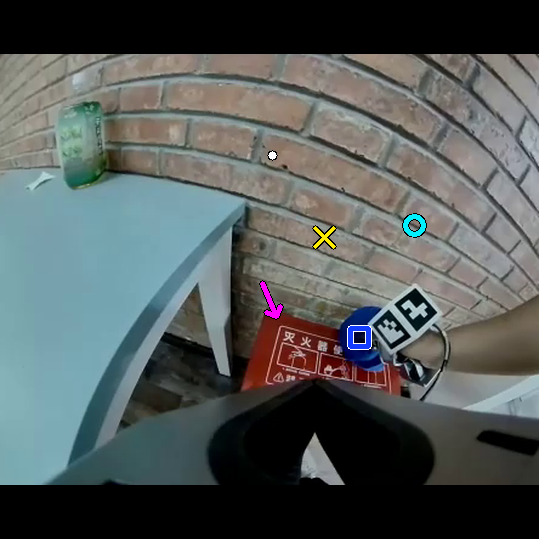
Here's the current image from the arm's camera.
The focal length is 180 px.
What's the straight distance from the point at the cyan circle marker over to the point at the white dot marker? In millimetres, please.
264 mm
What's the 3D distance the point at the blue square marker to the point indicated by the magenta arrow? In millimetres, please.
190 mm
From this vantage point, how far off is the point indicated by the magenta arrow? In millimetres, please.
408 mm
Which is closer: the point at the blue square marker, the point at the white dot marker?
The point at the white dot marker
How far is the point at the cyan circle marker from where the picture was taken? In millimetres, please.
255 mm
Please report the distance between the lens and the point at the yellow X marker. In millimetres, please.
324 mm
